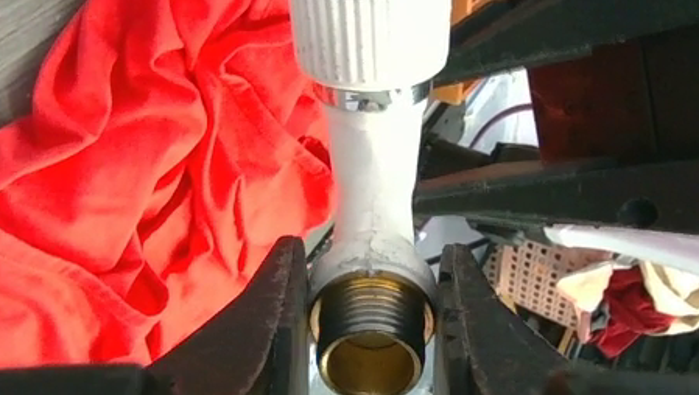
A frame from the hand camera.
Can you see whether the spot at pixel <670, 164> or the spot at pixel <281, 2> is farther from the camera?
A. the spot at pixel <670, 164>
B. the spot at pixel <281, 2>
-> B
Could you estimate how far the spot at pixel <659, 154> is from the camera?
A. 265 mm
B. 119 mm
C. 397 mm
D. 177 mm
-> D
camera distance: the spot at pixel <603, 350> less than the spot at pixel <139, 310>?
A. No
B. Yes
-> A
